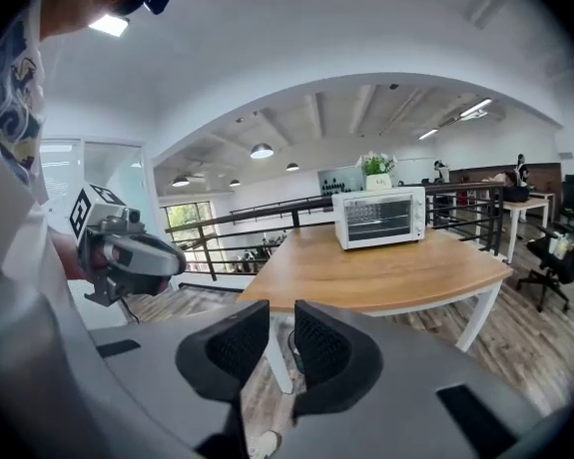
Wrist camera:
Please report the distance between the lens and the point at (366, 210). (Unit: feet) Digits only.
2.2

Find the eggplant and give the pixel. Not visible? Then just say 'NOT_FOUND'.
NOT_FOUND

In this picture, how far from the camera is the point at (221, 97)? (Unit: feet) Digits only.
4.9

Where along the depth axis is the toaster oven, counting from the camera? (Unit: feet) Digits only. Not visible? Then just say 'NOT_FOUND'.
2.2

